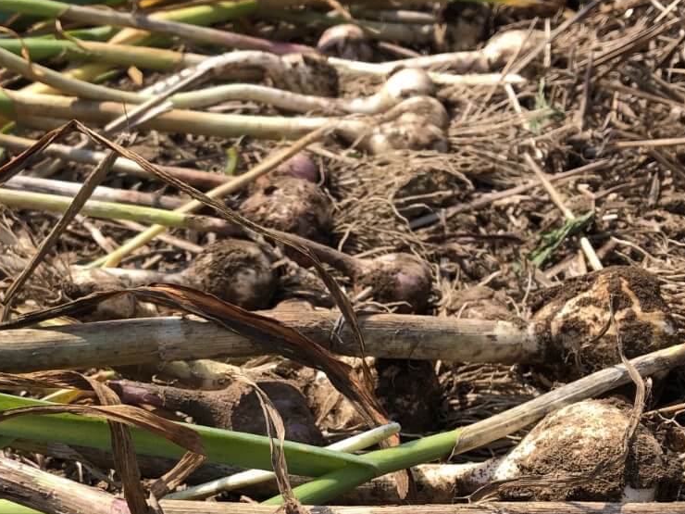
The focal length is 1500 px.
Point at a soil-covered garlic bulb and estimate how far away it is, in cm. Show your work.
Location: (565, 463)
Edges: (417, 478), (669, 454)
Size in pixels = sqrt((669 - 417)^2 + (478 - 454)^2) = 253 px
True size ≈ 8.0 cm
Distance = focal length * true size / size in pixels = 1500 * 8.0 / 253 = 47.4 cm
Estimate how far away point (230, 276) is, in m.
0.555
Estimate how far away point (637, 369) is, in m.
0.495
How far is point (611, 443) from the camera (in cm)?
47.0
